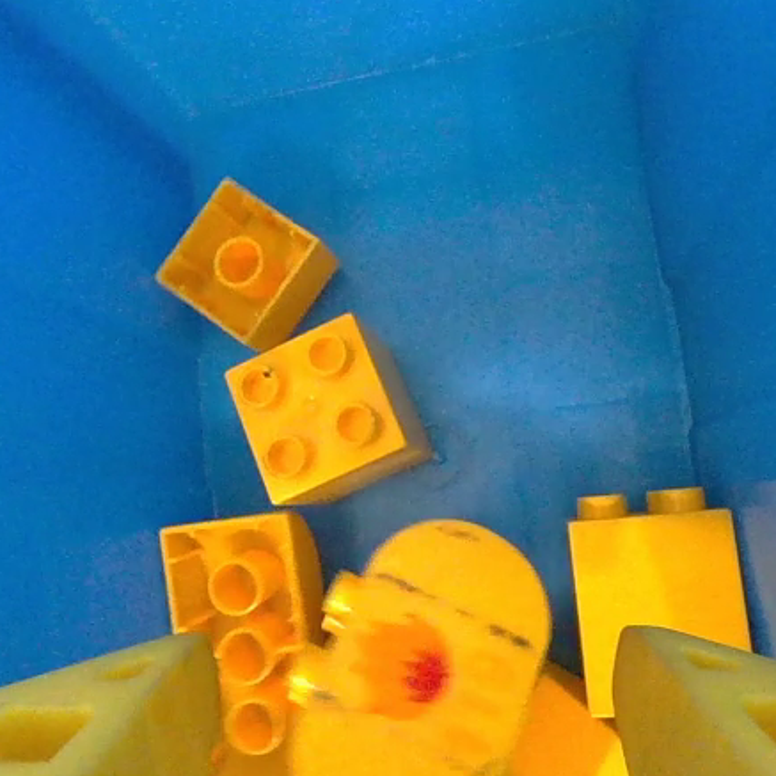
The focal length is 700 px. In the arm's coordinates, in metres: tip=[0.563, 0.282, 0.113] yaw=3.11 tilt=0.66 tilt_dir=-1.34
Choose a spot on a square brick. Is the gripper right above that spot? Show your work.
Square brick: at (322, 407)
Going straight down, the gripper lands at: (459, 625)
Error right in the image ≈ -0.027 m
Error up in the image ≈ 0.044 m
Image right, in the arm's axes = (cos(yaw), sin(yaw)) = (cos(3.11), sin(3.11)) = (-1.000, 0.032)
Image up, in the arm's axes = (-sin(yaw), cos(yaw)) = (-0.032, -1.000)
Move = error right * image right + error up * image up = -0.027 * (-1.000, 0.032) + 0.044 * (-0.032, -1.000) = (0.026, -0.045) m
Target = tip + move = (0.563, 0.282) + (0.026, -0.045) = (0.589, 0.237) m
Distance to move = sqrt(0.026^2 + (-0.045)^2) = 0.052 m
Lined up (within 0.02 m)? 0.052 >= 0.02, so no
